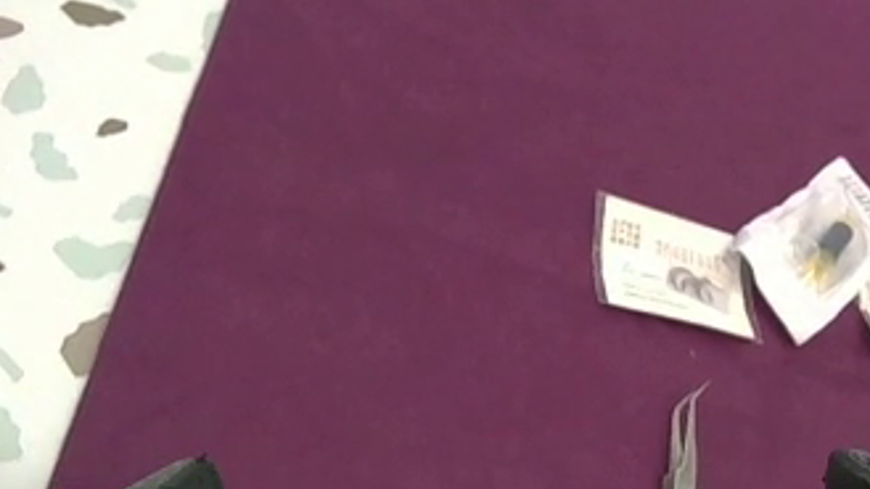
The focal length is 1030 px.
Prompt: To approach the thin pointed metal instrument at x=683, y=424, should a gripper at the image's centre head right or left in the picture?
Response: right

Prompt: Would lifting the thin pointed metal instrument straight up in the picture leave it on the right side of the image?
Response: yes

